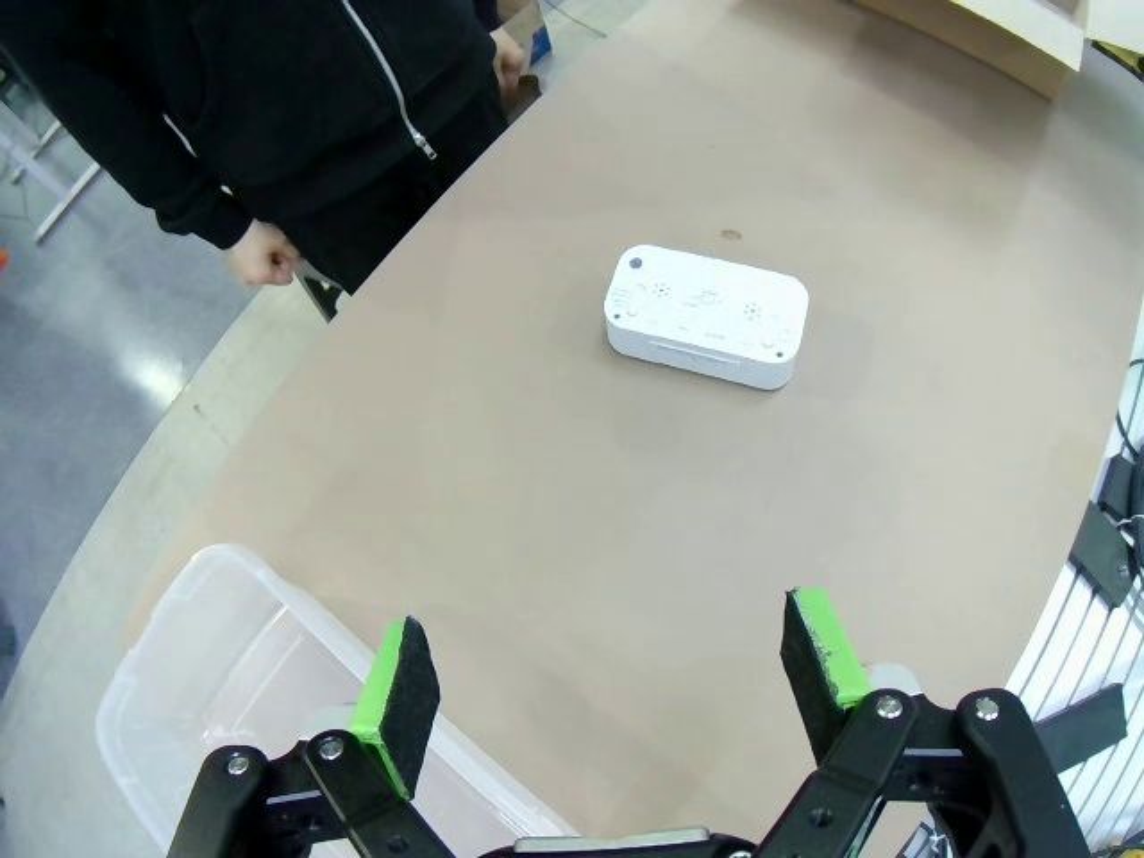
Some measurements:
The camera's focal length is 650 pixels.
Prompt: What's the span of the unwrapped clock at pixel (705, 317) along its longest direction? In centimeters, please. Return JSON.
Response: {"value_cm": 13.5}

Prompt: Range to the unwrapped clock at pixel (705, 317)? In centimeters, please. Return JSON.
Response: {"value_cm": 42.3}

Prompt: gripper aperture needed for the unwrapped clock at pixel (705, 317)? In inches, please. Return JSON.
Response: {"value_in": 3.2}

